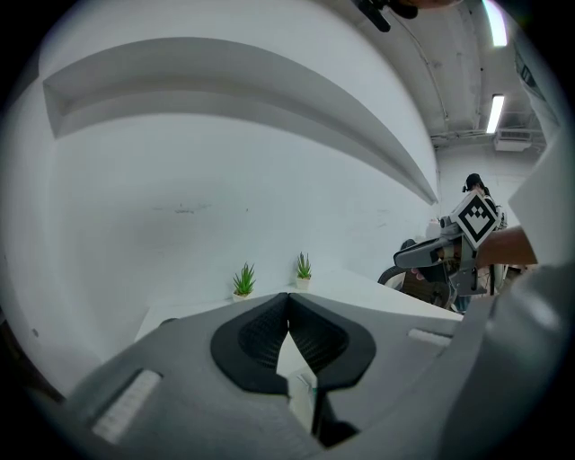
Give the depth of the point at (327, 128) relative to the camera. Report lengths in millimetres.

Around 521mm.

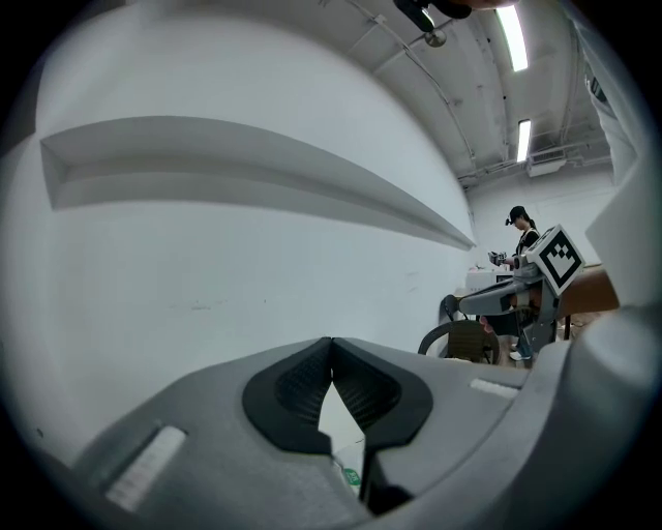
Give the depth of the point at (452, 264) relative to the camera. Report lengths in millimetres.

Around 1709mm.

